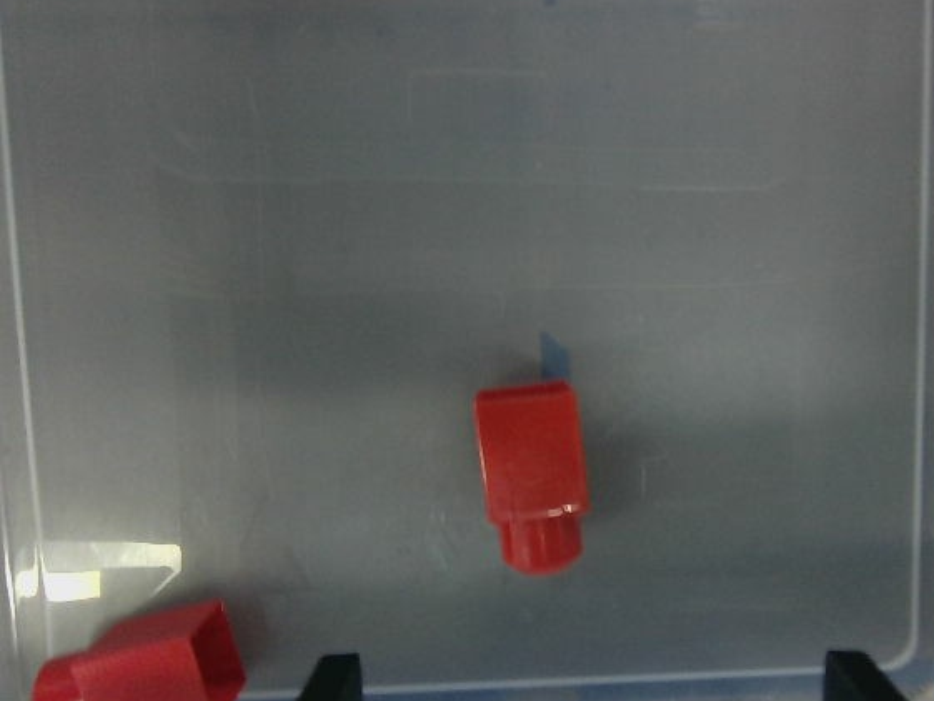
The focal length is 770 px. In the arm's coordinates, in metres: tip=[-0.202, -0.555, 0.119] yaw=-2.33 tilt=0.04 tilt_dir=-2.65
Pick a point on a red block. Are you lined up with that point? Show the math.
Red block: pixel (535, 475)
Spot straight below the gripper: (567, 542)
Error right in the image: about -0.010 m
Error up in the image: about 0.022 m
Image right, in the arm's axes = (cos(yaw), sin(yaw)) = (cos(-2.33), sin(-2.33)) = (-0.688, -0.725)
Image up, in the arm's axes = (-sin(yaw), cos(yaw)) = (0.725, -0.688)
Move = error right * image right + error up * image up = -0.010 * (-0.688, -0.725) + 0.022 * (0.725, -0.688) = (0.023, -0.008) m
Goal = tip + move = (-0.202, -0.555) + (0.023, -0.008) = (-0.179, -0.563) m
Length of the move = sqrt(0.023^2 + (-0.008)^2) = 0.024 m
Lined up (within 0.02 m)? 0.024 >= 0.02, so no
